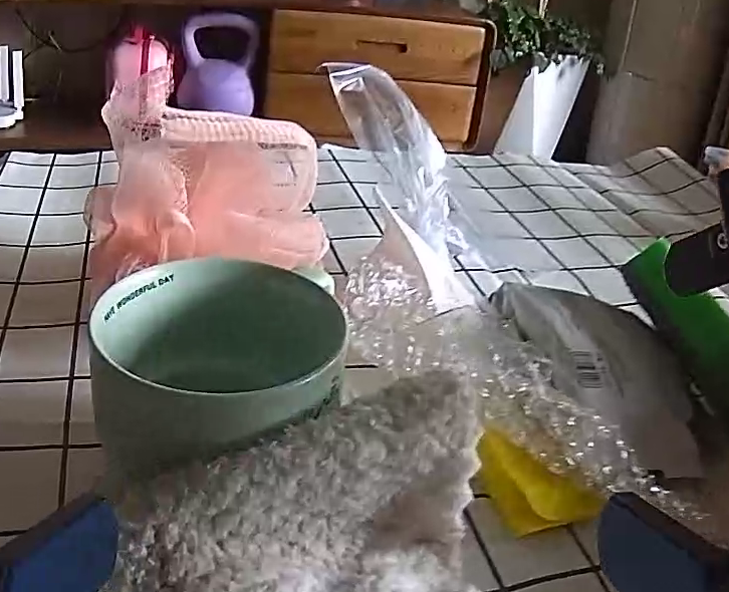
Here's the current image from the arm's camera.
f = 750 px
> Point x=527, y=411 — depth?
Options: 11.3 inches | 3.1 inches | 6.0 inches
11.3 inches
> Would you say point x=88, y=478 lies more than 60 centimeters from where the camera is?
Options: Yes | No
No
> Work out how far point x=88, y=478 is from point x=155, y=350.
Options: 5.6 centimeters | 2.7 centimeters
5.6 centimeters
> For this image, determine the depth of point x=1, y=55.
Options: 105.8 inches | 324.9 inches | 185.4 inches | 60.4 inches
60.4 inches
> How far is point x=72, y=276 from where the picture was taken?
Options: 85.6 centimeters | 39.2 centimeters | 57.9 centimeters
39.2 centimeters
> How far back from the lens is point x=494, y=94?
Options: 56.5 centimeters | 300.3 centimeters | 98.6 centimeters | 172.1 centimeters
172.1 centimeters
